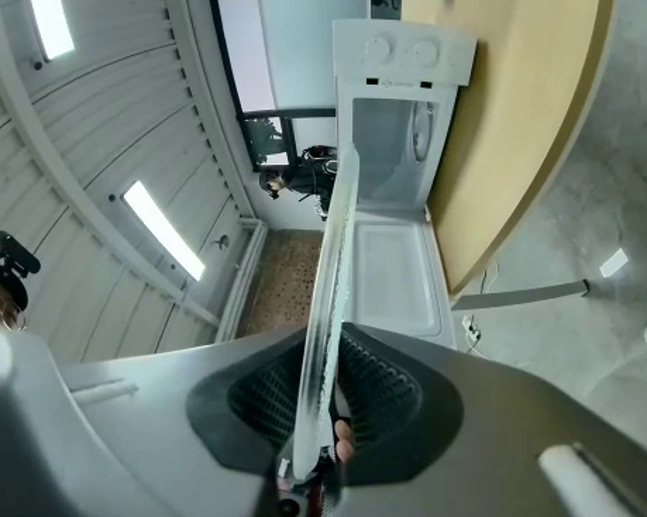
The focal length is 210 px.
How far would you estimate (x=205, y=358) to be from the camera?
0.233ft

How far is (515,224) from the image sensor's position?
0.798 feet

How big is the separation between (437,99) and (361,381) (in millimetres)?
463

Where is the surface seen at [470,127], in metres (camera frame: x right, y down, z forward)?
(0.274, -0.235, 0.297)

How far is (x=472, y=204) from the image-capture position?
0.33 meters

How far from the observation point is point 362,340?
0.09 metres

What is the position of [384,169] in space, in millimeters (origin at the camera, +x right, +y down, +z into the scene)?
(175, -253, 562)

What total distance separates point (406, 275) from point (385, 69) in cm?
40.0

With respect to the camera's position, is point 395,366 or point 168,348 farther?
point 168,348

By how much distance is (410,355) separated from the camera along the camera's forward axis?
0.08 metres

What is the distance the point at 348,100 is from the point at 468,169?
0.27 meters

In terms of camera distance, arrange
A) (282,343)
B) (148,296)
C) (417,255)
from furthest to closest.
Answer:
(148,296) → (417,255) → (282,343)

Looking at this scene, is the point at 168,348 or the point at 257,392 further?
the point at 168,348

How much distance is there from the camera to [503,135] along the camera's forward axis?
0.711 feet

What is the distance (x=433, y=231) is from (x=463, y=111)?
284 millimetres

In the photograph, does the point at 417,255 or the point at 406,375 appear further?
the point at 417,255

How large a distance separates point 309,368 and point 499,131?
0.38m

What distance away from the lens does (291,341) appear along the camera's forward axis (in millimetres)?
92

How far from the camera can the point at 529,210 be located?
8.49 inches

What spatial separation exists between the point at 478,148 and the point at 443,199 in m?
0.17

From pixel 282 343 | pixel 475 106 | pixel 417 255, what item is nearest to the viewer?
pixel 282 343

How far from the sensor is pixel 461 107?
308 millimetres

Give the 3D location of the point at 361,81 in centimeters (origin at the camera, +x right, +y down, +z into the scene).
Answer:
(6.8, -31.9, 30.1)
